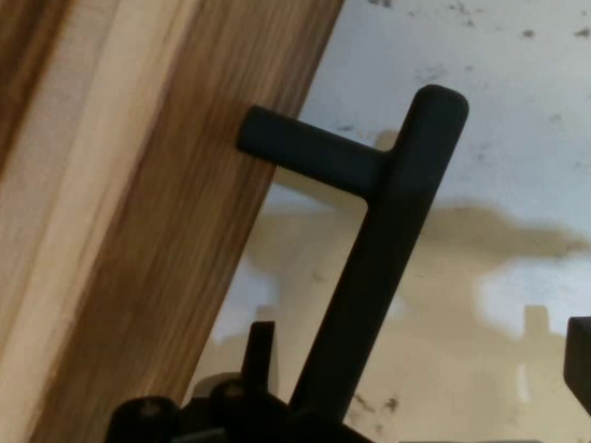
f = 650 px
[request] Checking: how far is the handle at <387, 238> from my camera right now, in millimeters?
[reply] Approx. 170 millimeters
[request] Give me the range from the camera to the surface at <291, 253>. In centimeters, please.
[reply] Approx. 24.6 centimeters
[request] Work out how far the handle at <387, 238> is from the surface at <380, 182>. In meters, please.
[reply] Approx. 0.015 meters
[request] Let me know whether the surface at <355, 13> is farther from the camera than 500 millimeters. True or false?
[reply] False
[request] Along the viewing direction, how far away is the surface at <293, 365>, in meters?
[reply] Approx. 0.242 meters
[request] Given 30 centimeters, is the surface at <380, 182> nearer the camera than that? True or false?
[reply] True
